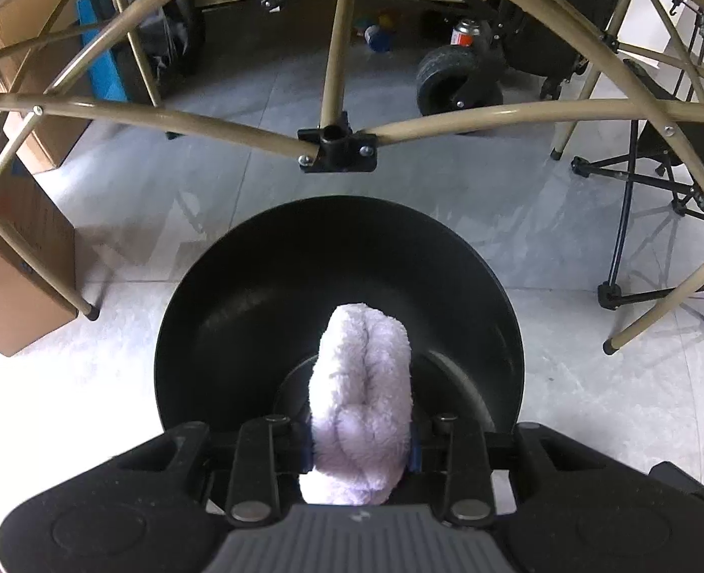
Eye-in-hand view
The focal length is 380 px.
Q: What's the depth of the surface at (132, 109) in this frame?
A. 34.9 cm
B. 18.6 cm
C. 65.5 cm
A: B
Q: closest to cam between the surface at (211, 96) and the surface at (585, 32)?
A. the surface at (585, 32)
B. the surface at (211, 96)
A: A
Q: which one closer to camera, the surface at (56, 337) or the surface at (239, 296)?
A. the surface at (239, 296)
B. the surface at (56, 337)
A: A
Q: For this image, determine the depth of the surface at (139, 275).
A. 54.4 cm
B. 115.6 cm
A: A
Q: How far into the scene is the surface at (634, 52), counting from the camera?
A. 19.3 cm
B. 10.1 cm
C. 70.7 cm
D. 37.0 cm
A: D
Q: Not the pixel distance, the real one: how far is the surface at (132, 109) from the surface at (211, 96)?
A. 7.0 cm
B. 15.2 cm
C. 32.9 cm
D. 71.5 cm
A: D
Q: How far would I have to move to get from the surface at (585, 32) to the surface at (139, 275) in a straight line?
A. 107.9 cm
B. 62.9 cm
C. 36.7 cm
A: B
